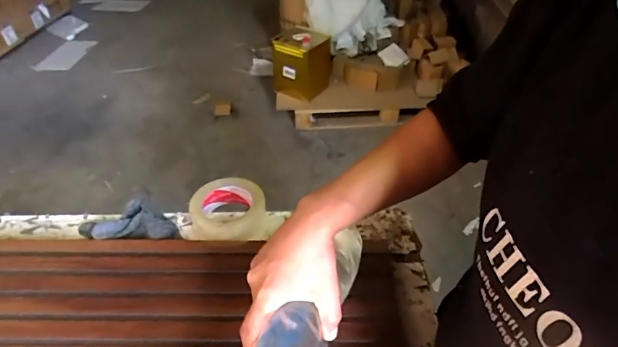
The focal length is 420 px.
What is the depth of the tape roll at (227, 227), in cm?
62.8
